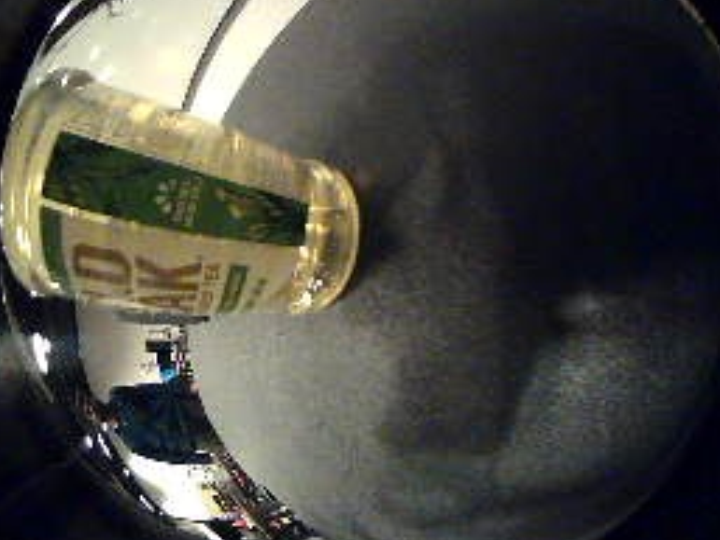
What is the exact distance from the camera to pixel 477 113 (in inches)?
2.13

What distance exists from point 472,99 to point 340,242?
0.073 m

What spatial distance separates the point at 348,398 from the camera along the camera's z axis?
0.096 metres

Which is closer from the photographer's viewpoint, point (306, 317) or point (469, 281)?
point (469, 281)

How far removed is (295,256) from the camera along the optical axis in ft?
0.219

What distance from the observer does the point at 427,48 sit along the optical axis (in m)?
0.064

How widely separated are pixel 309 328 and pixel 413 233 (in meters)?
0.076

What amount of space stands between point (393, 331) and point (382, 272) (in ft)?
0.074

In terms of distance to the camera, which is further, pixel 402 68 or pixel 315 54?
pixel 315 54

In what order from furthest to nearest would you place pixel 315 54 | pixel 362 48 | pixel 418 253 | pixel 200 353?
1. pixel 200 353
2. pixel 315 54
3. pixel 362 48
4. pixel 418 253

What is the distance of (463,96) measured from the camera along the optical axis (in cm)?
5.7

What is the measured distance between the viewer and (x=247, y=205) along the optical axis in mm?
51

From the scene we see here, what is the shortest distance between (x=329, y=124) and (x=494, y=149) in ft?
0.324

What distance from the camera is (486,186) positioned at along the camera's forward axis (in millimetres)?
55

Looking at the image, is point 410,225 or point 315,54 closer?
point 410,225

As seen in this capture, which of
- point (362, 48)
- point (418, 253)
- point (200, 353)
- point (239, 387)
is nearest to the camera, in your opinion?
point (418, 253)

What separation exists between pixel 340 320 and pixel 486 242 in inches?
2.70

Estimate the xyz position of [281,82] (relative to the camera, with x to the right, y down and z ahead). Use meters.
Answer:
(-0.099, -0.210, 0.180)

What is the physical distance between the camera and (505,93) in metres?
0.046

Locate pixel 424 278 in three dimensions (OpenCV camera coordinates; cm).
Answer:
(2.2, 0.3, 7.2)

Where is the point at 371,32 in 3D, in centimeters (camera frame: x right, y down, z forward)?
(0.4, -16.2, 8.9)

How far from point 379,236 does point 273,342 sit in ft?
0.369

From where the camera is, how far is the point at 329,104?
0.111 m
